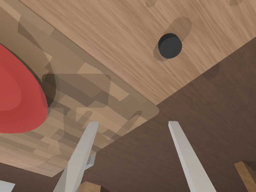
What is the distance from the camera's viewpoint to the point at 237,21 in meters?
0.13

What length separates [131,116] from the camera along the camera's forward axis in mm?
213

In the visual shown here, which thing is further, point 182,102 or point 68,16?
point 182,102

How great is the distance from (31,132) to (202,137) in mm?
1488

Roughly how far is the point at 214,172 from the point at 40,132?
2313mm

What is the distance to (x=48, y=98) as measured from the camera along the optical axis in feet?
0.64

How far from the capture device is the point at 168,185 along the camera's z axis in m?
2.27

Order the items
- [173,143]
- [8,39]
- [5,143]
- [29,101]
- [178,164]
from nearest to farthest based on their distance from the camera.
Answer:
[8,39] → [29,101] → [5,143] → [173,143] → [178,164]

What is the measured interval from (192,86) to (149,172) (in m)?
1.49

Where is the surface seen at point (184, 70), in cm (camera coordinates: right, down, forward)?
(6.4, -2.9, 16.0)

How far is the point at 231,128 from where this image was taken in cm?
128.9

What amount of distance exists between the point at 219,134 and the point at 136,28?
5.111ft

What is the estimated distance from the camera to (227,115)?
1.18 meters

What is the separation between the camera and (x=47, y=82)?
17.7cm

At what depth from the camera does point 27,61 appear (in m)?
0.16

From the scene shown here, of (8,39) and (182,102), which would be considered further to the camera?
(182,102)

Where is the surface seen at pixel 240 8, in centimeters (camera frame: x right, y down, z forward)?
(9.5, -7.4, 12.1)

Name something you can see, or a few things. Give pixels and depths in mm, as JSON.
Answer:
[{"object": "cap", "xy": [169, 46], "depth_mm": 132}]
